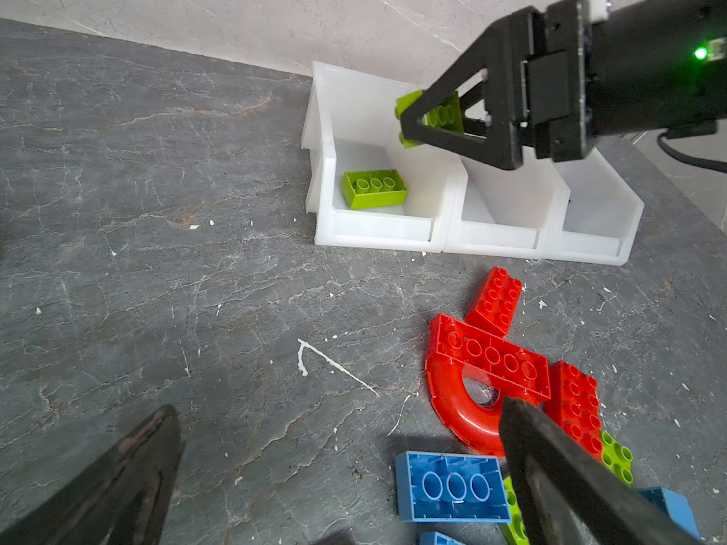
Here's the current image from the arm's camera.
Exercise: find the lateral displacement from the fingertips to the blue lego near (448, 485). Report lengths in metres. Right by 0.066 metres.
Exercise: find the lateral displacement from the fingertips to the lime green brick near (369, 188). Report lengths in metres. Right by 0.029 metres.
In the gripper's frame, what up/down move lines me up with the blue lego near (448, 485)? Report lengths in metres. Down by 0.130 metres.
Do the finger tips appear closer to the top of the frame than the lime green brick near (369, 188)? No.
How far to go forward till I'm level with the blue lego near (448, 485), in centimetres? 5.7 centimetres.
